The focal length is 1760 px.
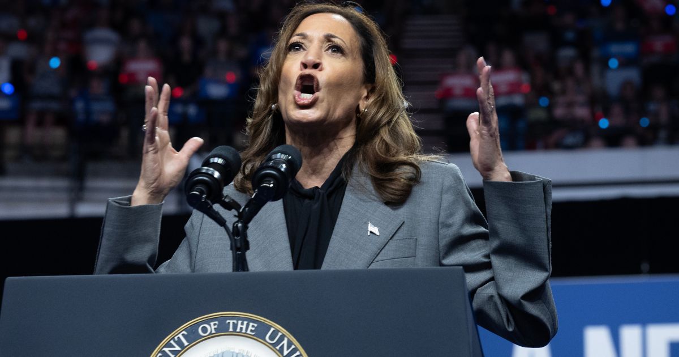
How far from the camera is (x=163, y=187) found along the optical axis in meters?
3.55

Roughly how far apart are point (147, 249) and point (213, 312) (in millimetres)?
994

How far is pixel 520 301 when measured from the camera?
3287 mm

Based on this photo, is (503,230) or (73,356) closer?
(73,356)

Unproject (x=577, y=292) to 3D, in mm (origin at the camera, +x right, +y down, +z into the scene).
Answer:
(900, 430, 6660)

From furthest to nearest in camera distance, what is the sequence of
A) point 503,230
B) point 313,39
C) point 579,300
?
point 579,300 → point 313,39 → point 503,230

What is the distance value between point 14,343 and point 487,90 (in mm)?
1141

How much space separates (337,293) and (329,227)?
1.26 metres

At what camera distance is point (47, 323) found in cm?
260

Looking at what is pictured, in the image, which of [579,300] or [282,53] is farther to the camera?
[579,300]

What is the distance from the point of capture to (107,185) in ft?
44.3

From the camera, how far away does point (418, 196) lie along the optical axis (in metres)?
3.74

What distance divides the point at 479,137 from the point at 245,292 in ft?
3.22

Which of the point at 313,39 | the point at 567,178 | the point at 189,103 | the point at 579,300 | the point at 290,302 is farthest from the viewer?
the point at 189,103

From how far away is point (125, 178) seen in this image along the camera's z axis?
13.7m

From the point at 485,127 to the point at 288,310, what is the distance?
0.96 meters

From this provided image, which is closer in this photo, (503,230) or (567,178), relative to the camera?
(503,230)

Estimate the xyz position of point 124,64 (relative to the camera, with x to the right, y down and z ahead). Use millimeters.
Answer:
(-1854, -984, 15234)

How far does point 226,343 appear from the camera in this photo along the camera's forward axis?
246 cm

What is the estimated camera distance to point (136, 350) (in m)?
2.52

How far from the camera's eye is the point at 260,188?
2895 mm

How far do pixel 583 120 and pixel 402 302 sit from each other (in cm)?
1078

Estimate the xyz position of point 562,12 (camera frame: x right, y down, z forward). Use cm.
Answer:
(221, -164, 1752)
